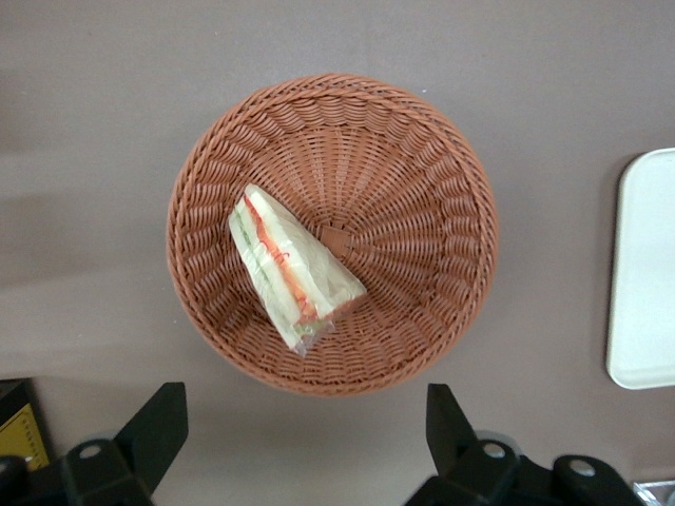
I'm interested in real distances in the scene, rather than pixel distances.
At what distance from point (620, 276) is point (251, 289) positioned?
0.39m

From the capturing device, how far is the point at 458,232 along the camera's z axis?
1.278ft

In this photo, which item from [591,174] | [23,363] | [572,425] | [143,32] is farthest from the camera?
[572,425]

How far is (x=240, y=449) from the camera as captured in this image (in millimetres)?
484

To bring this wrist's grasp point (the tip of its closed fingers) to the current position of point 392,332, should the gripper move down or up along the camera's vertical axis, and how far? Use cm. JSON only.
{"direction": "down", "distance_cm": 2.5}

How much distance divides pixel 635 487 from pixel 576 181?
402 millimetres

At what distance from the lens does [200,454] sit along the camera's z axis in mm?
484

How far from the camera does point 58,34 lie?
14.21 inches

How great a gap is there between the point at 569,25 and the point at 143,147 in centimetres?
40.8

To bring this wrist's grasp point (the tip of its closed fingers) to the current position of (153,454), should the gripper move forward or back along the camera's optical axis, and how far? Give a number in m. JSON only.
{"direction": "back", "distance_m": 0.043}

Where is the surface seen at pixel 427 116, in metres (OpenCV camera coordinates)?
(0.071, -0.116, 0.332)

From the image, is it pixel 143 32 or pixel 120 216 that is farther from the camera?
pixel 120 216

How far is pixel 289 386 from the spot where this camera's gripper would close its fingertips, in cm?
24.9

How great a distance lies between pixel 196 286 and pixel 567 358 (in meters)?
0.41

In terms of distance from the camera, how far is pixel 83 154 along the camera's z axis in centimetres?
38.9

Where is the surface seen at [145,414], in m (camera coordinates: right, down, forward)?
(-0.059, 0.047, 0.122)

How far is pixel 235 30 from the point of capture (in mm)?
363

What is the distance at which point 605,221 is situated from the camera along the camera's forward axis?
417 millimetres

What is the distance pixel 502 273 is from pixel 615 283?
0.400 feet

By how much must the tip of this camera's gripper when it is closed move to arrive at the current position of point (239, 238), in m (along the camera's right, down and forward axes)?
(-0.078, -0.070, 0.203)

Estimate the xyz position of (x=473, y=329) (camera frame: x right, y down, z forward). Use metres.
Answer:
(0.145, 0.078, 0.447)

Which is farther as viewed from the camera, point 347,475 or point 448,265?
point 347,475

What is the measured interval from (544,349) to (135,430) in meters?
0.45

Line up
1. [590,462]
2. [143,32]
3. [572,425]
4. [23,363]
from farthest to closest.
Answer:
1. [572,425]
2. [23,363]
3. [143,32]
4. [590,462]

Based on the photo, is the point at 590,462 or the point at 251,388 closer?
the point at 590,462

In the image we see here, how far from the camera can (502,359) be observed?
1.504ft

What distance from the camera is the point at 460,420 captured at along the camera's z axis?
0.390ft
